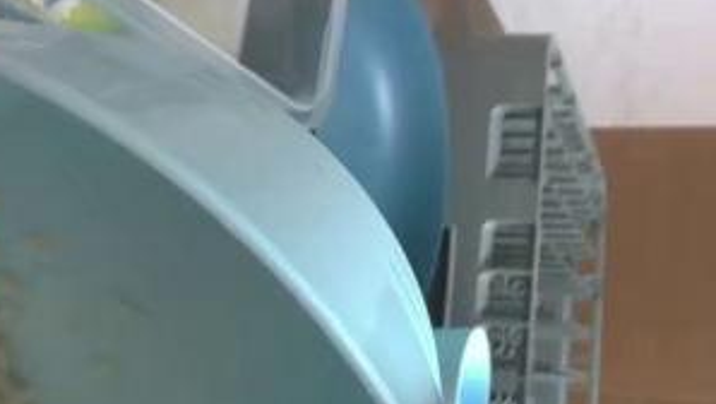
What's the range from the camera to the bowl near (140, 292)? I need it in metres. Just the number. 0.13
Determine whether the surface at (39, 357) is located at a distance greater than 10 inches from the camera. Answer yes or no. no
